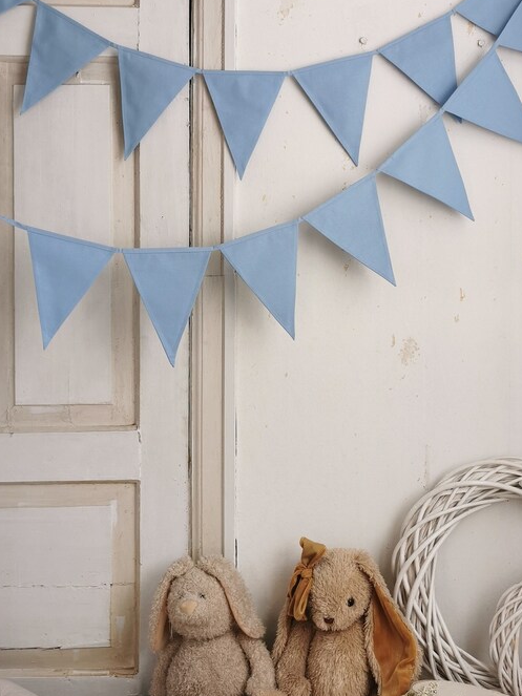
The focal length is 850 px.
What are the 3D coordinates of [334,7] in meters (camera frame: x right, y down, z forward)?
(0.15, -0.71, 1.72)

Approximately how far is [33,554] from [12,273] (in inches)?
23.2

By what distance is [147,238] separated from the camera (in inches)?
69.1

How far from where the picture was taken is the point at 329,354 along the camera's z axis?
1.79m

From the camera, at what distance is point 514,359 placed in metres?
1.80

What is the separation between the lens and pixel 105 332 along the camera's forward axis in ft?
5.85

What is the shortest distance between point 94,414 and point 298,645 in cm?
63

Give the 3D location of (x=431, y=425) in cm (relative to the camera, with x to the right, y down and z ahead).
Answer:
(36, 17, 182)

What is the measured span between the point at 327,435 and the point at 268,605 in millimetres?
380

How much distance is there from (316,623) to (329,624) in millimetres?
25

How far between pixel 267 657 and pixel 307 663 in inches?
3.2

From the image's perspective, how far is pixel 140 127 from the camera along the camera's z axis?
1.70 metres

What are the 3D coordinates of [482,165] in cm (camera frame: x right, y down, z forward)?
(47, -39, 176)

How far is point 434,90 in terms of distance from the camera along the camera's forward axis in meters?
1.72

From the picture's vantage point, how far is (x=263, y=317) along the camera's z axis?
178 centimetres

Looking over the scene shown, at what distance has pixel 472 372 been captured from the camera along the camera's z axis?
181 cm

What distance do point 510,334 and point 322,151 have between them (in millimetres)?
560

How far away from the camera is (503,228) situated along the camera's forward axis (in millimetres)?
1773
